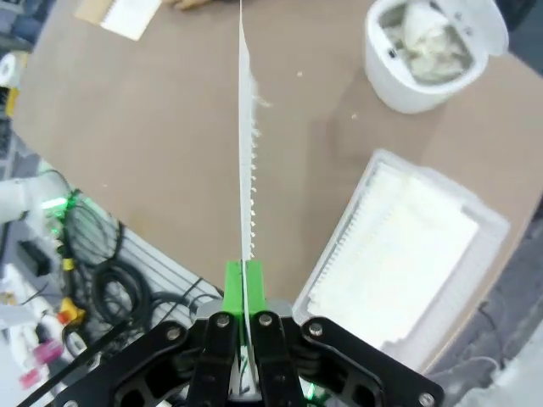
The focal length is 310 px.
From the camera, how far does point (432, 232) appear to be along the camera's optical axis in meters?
0.415

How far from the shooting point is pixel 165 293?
2.363ft

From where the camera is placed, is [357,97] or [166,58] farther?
[166,58]

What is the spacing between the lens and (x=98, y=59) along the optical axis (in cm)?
52.8

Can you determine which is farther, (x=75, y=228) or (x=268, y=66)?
(x=75, y=228)

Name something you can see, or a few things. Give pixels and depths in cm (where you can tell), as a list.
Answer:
- open bin [399,85]: 30.0 cm
- tray [489,231]: 35.7 cm
- sheet [247,144]

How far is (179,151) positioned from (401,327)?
47.1 centimetres

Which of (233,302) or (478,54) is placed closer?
(233,302)

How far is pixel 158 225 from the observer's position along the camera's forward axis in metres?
0.534

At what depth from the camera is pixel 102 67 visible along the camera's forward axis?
0.528m

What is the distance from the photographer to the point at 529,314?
43.75 inches

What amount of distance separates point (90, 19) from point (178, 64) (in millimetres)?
316

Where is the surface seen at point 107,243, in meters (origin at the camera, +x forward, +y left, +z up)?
(0.748, 0.444, -0.089)

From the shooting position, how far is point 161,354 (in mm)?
86

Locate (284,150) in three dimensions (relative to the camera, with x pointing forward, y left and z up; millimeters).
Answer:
(459, -19, 91)

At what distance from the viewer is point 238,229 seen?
0.495 metres

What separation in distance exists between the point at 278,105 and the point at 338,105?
9.0cm

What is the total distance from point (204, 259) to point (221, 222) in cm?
7.6
